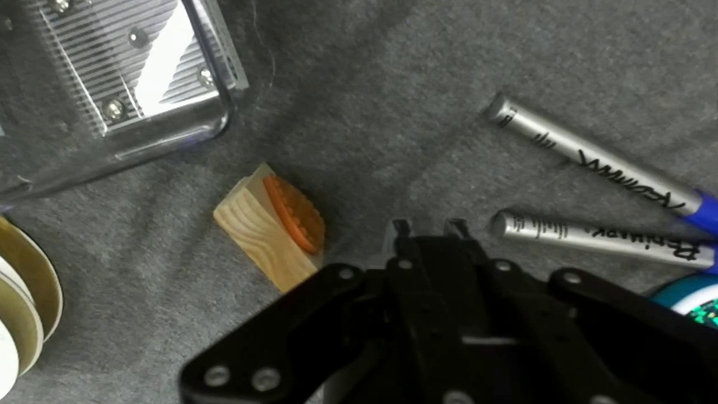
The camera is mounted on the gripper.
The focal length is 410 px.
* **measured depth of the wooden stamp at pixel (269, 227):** 18 centimetres
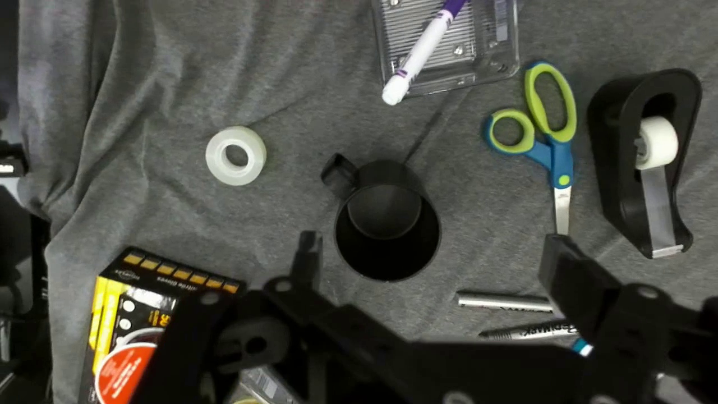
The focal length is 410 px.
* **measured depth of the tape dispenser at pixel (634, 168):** 37 centimetres
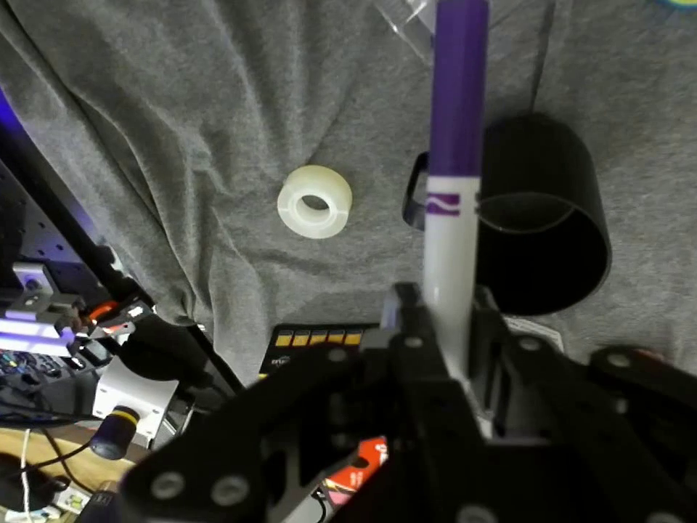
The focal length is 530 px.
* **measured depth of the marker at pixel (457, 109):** 14 centimetres
